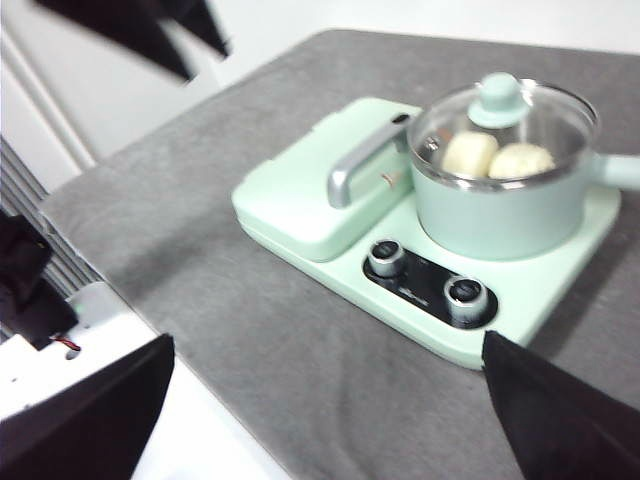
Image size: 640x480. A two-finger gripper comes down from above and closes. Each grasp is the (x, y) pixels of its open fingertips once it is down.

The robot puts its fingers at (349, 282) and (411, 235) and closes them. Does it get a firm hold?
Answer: No

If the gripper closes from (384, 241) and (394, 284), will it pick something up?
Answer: Yes

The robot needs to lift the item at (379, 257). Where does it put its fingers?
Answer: [[374, 237], [389, 294]]

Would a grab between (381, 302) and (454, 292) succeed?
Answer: No

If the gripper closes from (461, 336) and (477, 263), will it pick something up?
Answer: No

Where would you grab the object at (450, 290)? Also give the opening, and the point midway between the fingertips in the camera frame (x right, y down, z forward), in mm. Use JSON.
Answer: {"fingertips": [[432, 302], [502, 303]], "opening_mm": 55, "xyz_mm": [115, 54, 375]}

